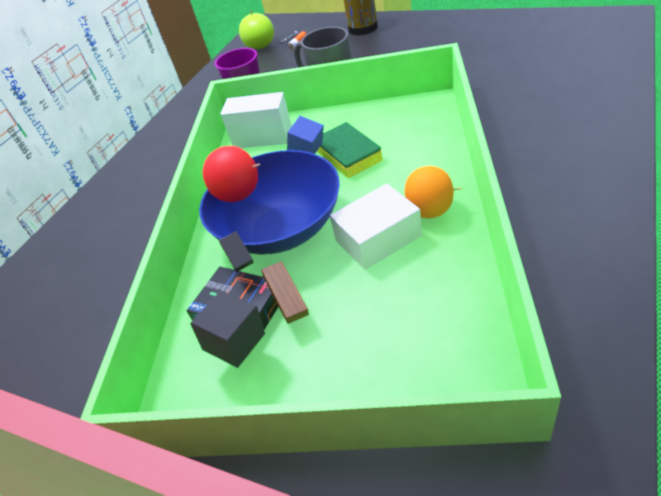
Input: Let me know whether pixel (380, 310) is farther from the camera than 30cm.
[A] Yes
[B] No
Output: [A] Yes
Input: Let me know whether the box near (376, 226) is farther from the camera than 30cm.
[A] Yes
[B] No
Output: [A] Yes
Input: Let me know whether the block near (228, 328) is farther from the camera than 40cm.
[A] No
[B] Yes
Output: [B] Yes
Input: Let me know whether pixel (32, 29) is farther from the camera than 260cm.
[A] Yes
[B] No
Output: [B] No
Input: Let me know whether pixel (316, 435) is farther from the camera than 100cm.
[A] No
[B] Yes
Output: [A] No
